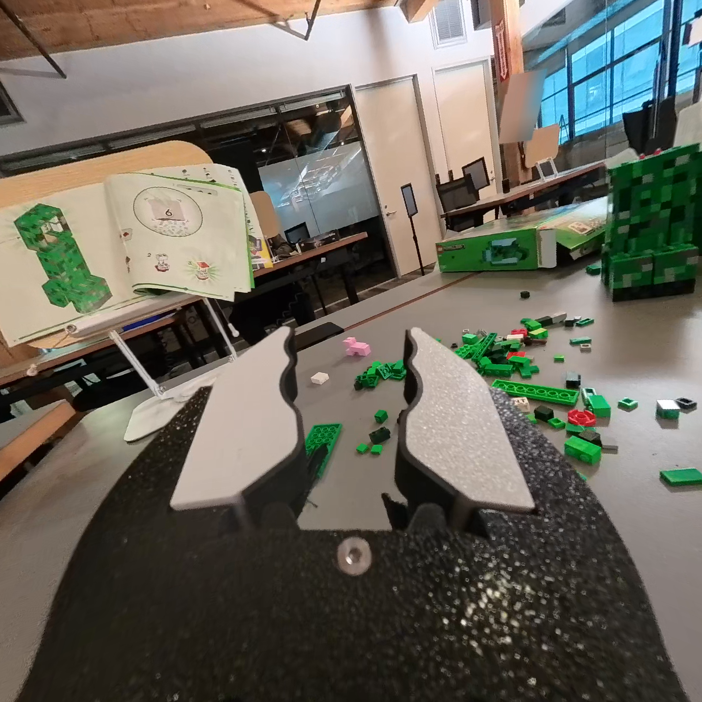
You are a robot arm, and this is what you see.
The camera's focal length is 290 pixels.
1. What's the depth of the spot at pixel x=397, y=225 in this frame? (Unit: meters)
4.268
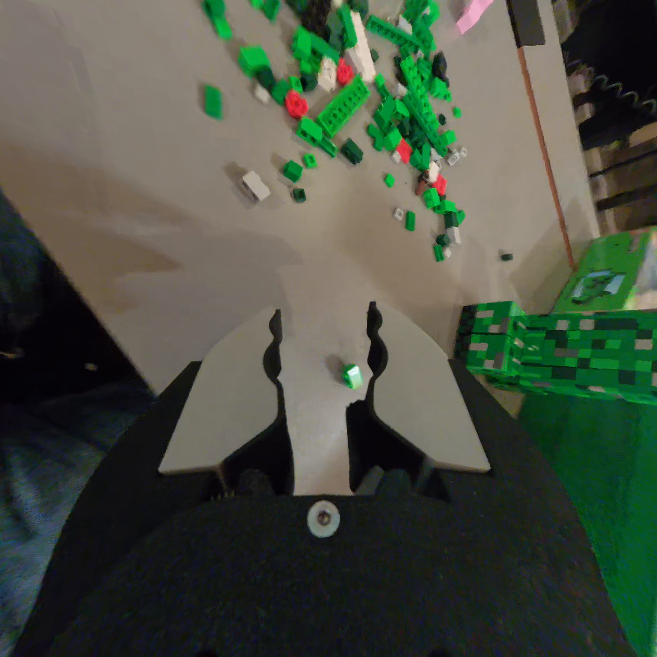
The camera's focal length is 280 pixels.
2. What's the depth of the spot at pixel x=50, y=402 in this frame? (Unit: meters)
0.264
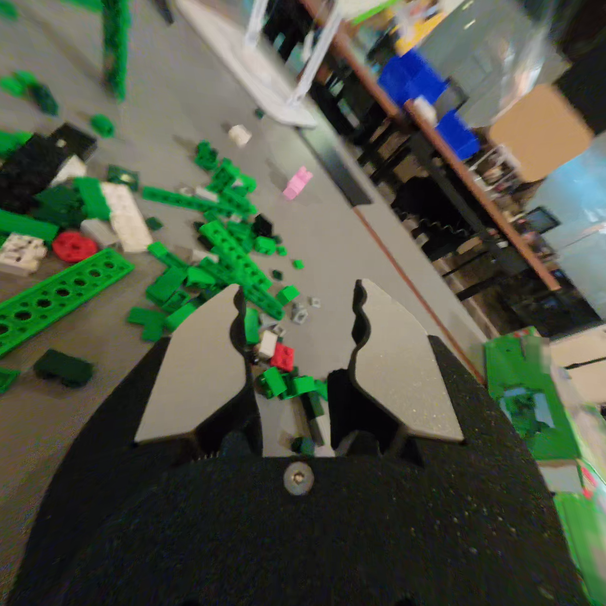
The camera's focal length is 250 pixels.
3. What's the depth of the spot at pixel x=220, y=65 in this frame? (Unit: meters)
0.352
